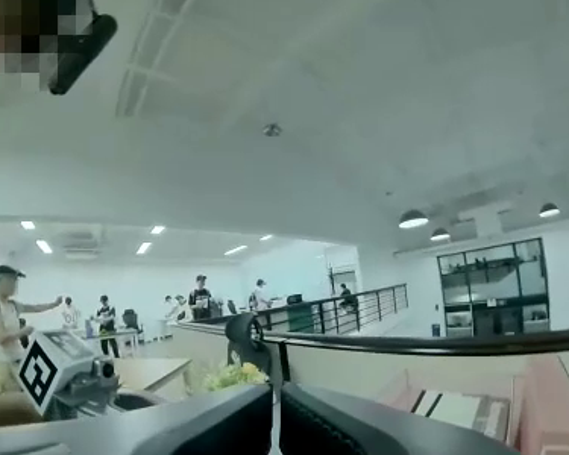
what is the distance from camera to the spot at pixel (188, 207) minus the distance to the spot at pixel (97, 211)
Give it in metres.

0.70 m.

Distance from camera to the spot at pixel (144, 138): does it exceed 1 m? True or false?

True.

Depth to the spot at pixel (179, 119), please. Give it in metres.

2.72 m.

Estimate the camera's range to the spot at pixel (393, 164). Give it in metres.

4.05 m.

